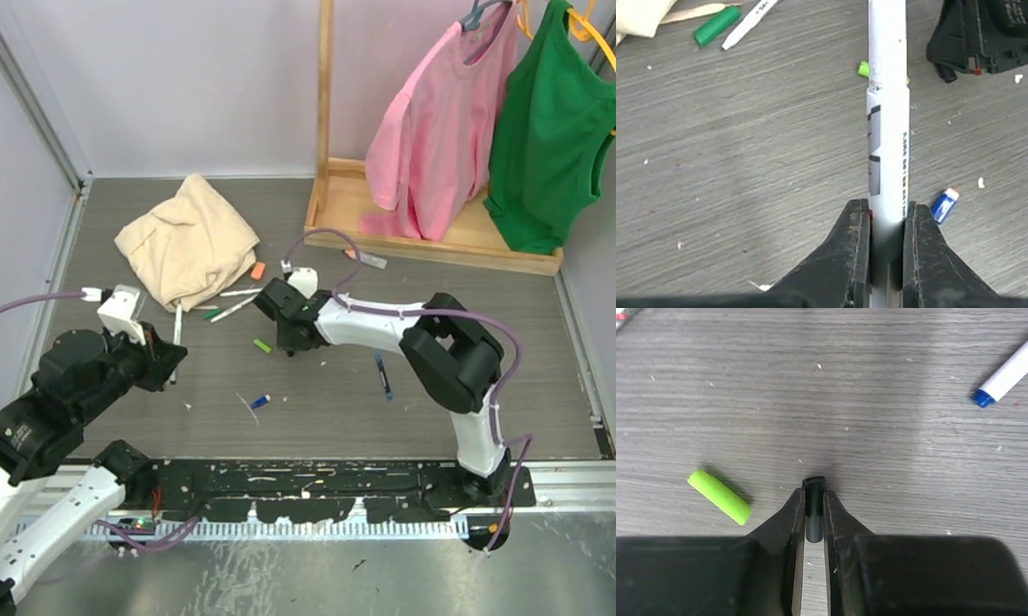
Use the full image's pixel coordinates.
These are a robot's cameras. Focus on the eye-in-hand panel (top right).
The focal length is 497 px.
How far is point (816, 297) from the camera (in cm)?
7.8
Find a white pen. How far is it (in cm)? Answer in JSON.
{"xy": [889, 103], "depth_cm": 11.1}
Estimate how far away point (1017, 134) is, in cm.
43.5
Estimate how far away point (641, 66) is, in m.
0.370
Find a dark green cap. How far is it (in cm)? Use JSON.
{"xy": [717, 27], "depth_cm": 38.3}
